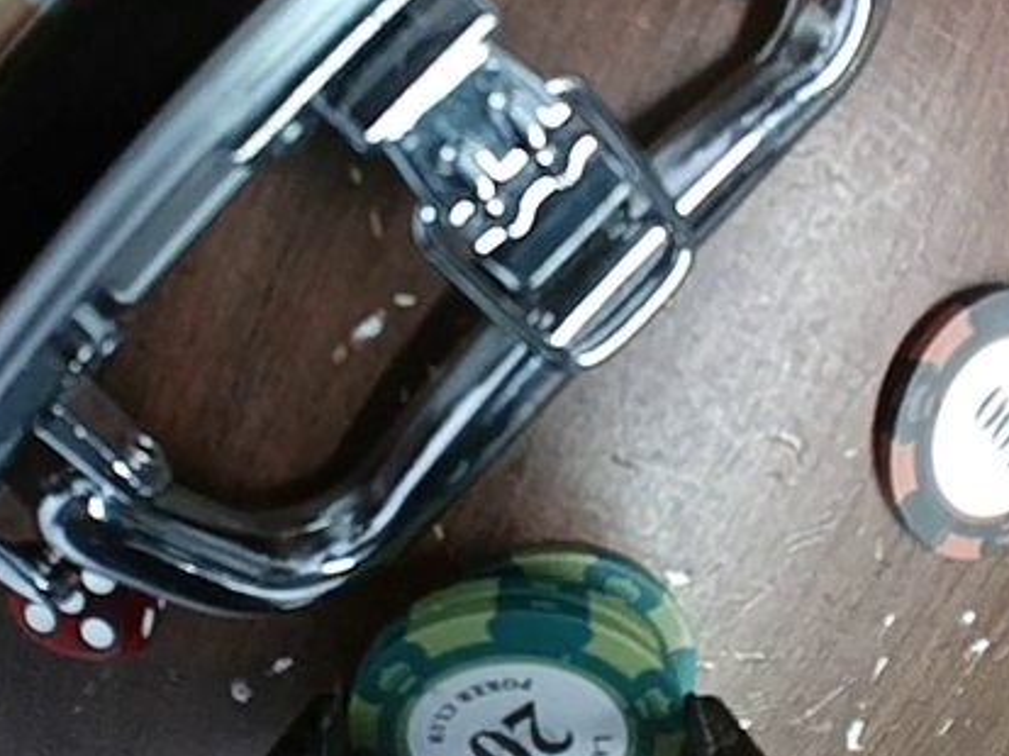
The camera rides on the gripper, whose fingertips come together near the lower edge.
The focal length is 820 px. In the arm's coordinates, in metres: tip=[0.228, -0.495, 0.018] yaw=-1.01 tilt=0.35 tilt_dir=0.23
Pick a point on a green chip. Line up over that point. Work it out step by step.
Green chip: at (515, 715)
Where the gripper would land: (514, 736)
Offset right in the picture ≈ -0.001 m
Offset up in the picture ≈ 0.009 m
Picture right, in the arm's axes = (cos(yaw), sin(yaw)) = (cos(-1.01), sin(-1.01)) = (0.532, -0.847)
Picture up, in the arm's axes = (-sin(yaw), cos(yaw)) = (0.847, 0.532)
Move = offset right × picture right + offset up × picture up = -0.001 × (0.532, -0.847) + 0.009 × (0.847, 0.532) = (0.007, 0.006) m
Goal = tip + move = (0.228, -0.495) + (0.007, 0.006) = (0.235, -0.489) m
Distance to move = √(0.007² + 0.006²) = 0.009 m
Lined up before the move (within 0.02 m)? 0.009 < 0.02, so yes
